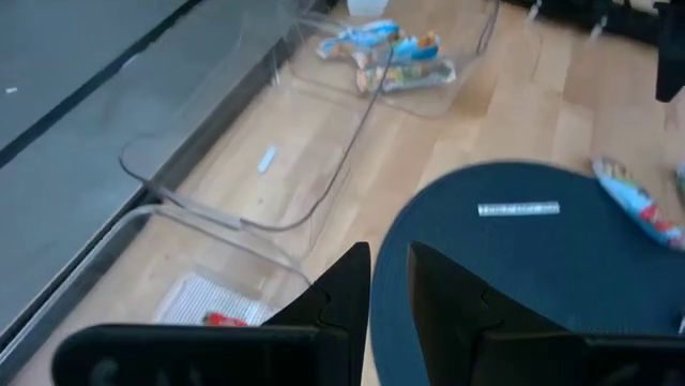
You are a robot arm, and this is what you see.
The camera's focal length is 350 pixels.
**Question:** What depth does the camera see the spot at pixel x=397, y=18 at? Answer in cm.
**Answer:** 57.5 centimetres.

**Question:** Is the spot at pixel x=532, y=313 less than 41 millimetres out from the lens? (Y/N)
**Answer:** N.

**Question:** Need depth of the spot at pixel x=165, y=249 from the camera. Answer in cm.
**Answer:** 34.8 centimetres.

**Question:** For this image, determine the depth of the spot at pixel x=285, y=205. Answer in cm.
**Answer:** 38.4 centimetres.

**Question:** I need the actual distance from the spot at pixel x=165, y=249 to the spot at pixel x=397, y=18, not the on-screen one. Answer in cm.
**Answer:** 49.5 centimetres.

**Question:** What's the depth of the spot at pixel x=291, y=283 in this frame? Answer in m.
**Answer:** 0.340 metres.

